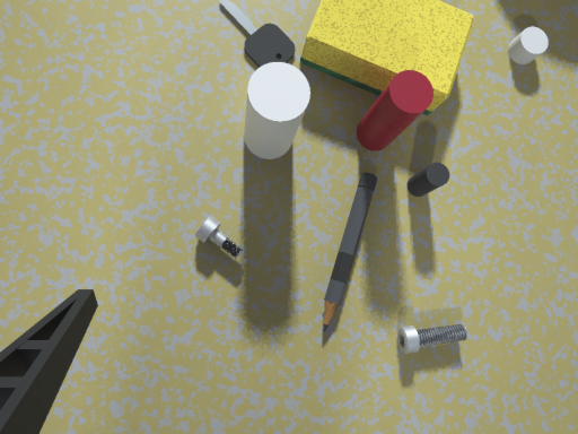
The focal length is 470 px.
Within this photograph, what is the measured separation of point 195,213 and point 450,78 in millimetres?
174

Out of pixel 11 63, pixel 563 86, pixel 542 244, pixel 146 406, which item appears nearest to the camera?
pixel 146 406

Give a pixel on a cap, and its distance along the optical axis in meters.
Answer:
(428, 180), 0.273 meters

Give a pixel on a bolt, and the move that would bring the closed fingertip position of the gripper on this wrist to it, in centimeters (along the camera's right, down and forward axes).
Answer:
[217,236], offset (-5.4, -0.4, 18.2)

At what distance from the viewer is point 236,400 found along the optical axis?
0.270m

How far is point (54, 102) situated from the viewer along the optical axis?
0.285 metres

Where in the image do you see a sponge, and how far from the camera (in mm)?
(388,42), 284 mm

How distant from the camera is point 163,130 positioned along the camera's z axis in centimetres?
29.0

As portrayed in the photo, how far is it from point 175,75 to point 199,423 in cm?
20.9

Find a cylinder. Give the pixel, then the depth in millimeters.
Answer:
(274, 109), 231 millimeters

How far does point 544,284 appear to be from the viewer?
304 millimetres

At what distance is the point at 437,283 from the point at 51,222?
23.5 cm

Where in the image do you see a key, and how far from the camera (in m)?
[262, 38], 0.304 m

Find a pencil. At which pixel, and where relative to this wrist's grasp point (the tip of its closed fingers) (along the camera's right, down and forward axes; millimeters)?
(349, 246), offset (24, 2, 192)

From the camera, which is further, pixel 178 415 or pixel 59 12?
pixel 59 12

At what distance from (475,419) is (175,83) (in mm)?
277

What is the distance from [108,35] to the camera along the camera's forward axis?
0.295 m

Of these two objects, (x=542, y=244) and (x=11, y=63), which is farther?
(x=542, y=244)

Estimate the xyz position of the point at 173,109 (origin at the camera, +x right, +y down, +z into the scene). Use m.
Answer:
(-0.072, -0.067, 0.293)

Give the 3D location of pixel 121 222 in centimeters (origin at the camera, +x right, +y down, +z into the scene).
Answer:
(-9.9, 0.3, 27.8)

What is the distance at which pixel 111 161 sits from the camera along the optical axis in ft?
0.929

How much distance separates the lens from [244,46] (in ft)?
0.990

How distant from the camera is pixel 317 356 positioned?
0.917ft
